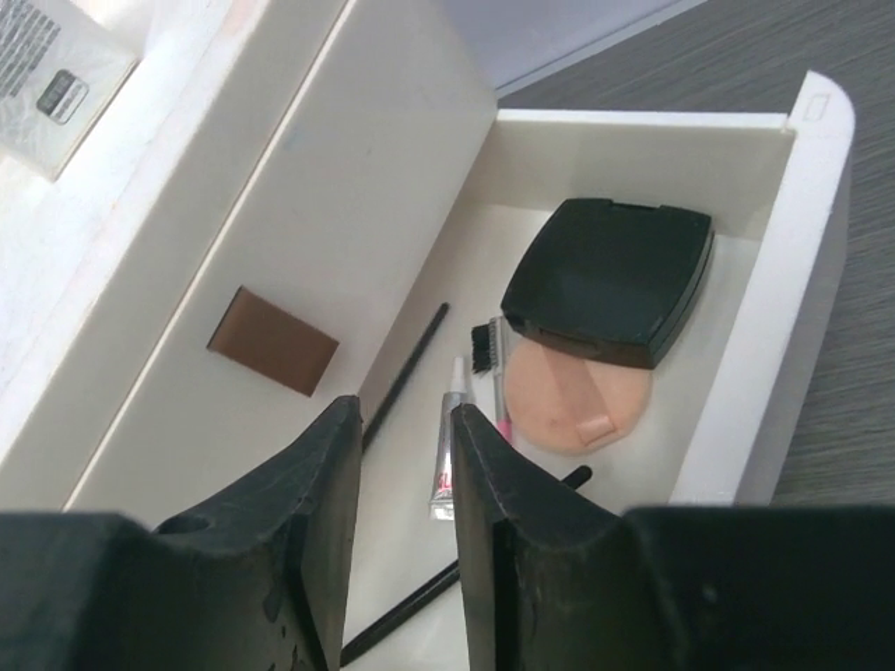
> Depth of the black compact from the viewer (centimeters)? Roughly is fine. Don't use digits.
Twenty-two centimetres
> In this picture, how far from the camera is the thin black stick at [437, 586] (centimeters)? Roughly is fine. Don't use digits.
Twenty-four centimetres
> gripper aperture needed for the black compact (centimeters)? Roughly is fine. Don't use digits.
Seven centimetres
